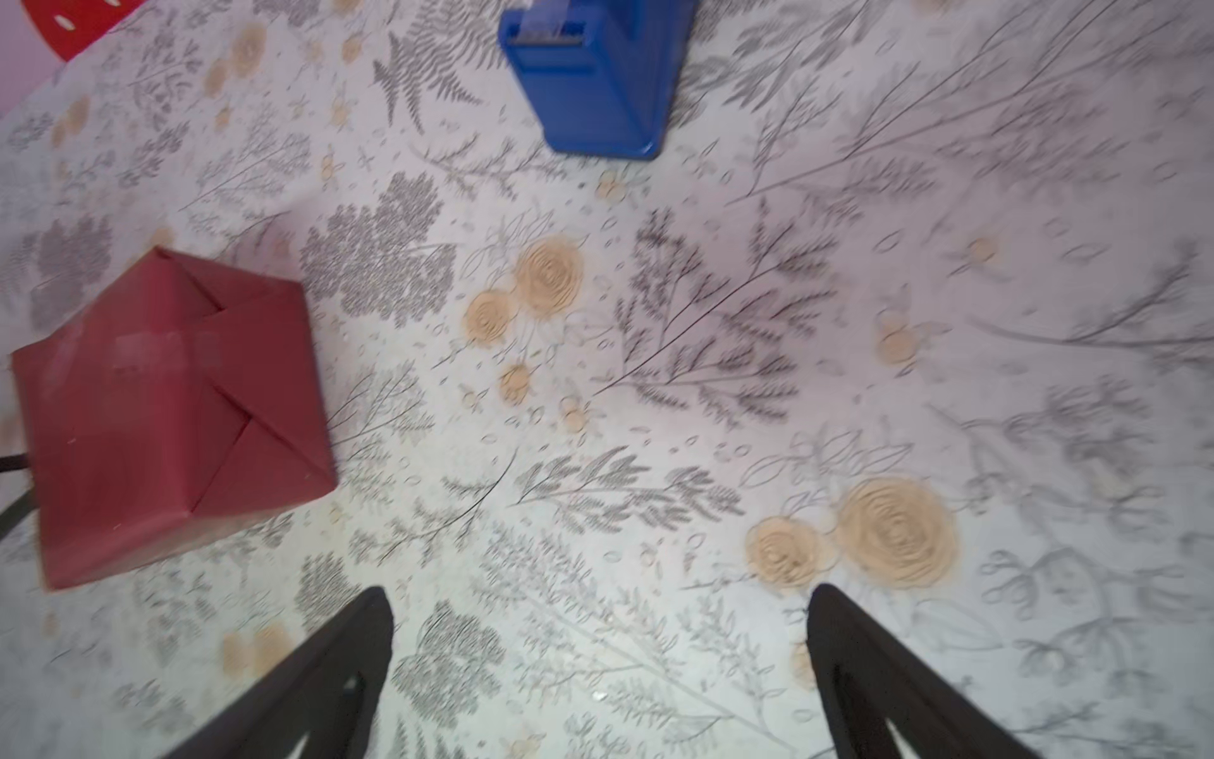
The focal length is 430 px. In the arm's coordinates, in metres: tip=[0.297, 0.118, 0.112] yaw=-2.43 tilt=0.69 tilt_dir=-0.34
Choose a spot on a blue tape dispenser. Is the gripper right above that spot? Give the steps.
Blue tape dispenser: at (592, 71)
Where the gripper would land: (682, 517)
Error right in the picture ≈ -0.018 m
Error up in the picture ≈ 0.160 m
Picture right, in the arm's axes = (cos(yaw), sin(yaw)) = (cos(-2.43), sin(-2.43)) = (-0.757, -0.653)
Picture up, in the arm's axes = (-sin(yaw), cos(yaw)) = (0.653, -0.757)
Move = error right × picture right + error up × picture up = -0.018 × (-0.757, -0.653) + 0.160 × (0.653, -0.757) = (0.118, -0.109) m
Goal = tip + move = (0.297, 0.118) + (0.118, -0.109) = (0.415, 0.009) m
Length of the move = √(0.118² + (-0.109)²) = 0.161 m
Lined up (within 0.02 m)? 0.161 ≥ 0.02, so no
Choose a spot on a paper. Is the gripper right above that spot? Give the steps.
Paper: at (165, 415)
Where the gripper would land: (682, 517)
Error right in the picture ≈ -0.227 m
Error up in the picture ≈ 0.044 m
Picture right, in the arm's axes = (cos(yaw), sin(yaw)) = (cos(-2.43), sin(-2.43)) = (-0.757, -0.653)
Picture up, in the arm's axes = (-sin(yaw), cos(yaw)) = (0.653, -0.757)
Move = error right × picture right + error up × picture up = -0.227 × (-0.757, -0.653) + 0.044 × (0.653, -0.757) = (0.201, 0.115) m
Goal = tip + move = (0.297, 0.118) + (0.201, 0.115) = (0.498, 0.233) m
Length of the move = √(0.201² + 0.115²) = 0.232 m
Lined up (within 0.02 m)? 0.232 ≥ 0.02, so no
